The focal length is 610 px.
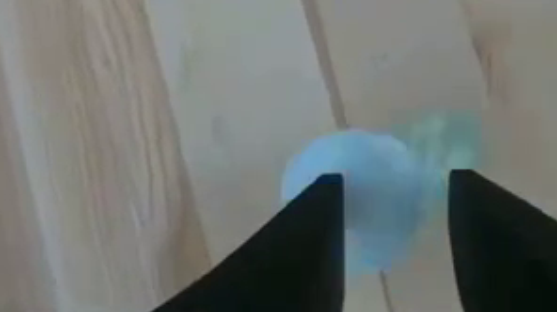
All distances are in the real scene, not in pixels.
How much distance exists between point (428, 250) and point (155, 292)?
7.8 cm

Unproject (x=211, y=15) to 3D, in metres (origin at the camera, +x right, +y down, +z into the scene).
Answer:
(-0.019, -0.041, 0.179)

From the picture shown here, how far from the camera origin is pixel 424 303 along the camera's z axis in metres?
0.172

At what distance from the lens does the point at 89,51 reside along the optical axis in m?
0.183

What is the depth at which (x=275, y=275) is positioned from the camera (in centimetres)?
6.9

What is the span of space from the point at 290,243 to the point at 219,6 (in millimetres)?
116

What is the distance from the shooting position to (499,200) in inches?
3.50

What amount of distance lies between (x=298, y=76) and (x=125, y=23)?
0.054 metres

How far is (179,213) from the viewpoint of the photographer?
7.05 inches

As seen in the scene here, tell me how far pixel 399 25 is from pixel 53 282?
4.85 inches

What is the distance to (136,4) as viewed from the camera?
181 millimetres

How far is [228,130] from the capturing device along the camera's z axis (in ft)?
0.583

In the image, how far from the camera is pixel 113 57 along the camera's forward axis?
18.2 centimetres

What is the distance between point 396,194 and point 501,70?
0.047 m

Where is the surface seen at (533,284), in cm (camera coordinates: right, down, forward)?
(2.9, 1.4, 6.8)

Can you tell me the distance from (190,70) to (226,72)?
0.010m

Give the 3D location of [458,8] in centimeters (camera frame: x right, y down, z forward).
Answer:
(5.2, -4.3, 17.0)

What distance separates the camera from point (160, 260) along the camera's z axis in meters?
0.180
